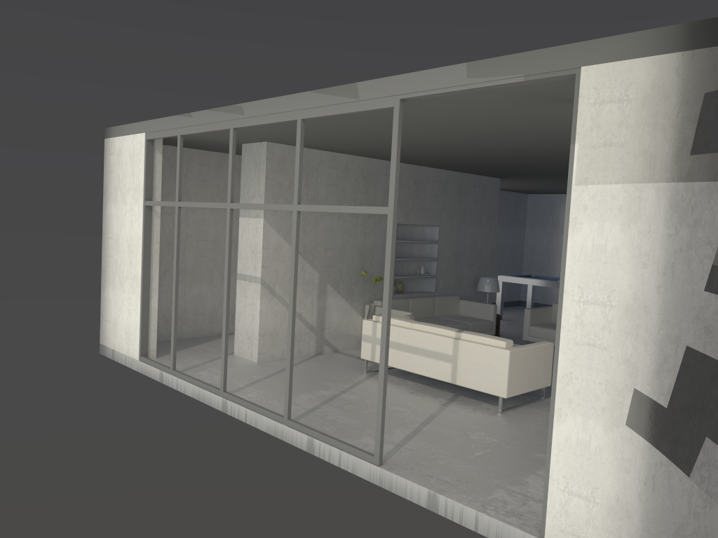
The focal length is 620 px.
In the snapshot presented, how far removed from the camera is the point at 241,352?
7325 millimetres

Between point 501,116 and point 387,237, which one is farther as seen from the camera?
point 501,116

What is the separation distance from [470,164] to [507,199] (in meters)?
5.37

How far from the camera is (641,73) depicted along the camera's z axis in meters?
2.94

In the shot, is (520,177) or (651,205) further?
(520,177)

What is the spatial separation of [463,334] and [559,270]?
26.4 feet

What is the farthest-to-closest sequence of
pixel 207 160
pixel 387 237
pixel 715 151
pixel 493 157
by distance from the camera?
pixel 207 160 > pixel 493 157 > pixel 387 237 > pixel 715 151

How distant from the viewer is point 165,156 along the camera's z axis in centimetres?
783

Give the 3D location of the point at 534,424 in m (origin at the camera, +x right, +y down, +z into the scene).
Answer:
(1.51, 1.34, 5.35)

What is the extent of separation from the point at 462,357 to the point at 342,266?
8.09ft

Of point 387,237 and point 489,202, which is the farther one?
point 489,202

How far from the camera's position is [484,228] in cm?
996

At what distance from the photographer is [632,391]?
9.82 ft

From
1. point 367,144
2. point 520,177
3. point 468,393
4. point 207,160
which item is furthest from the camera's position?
point 520,177

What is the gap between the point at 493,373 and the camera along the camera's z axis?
18.6 feet

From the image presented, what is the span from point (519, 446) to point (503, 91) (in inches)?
105

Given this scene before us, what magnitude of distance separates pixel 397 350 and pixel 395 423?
4.56 ft

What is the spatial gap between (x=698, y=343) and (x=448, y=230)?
21.6 feet

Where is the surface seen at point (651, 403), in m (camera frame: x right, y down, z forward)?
(1.38, 0.64, 2.93)

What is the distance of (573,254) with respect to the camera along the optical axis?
10.5 ft

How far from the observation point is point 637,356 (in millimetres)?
2973

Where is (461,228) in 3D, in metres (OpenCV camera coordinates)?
(1.56, -0.62, 9.52)

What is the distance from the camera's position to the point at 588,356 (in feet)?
10.3
